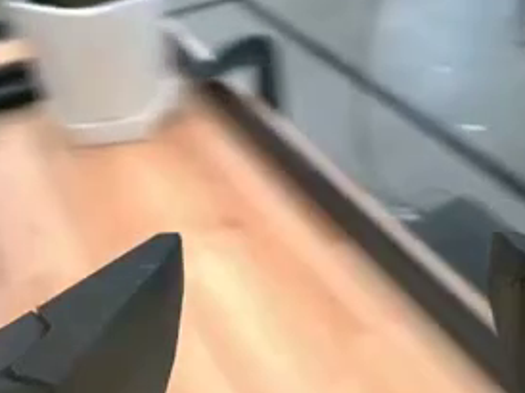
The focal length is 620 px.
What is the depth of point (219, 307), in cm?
42.5
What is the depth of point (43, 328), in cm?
6.8
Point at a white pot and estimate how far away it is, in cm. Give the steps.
Pixel: (108, 83)
Opposite edges: (36, 61), (167, 45)
Size in the image = sqrt((167 - 36)^2 + (61 - 45)^2) = 132 px
Physical size: about 11.7 cm
Depth = focal length * physical size / size in the image = 620 * 11.7 / 132 = 55.0 cm
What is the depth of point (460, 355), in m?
0.384
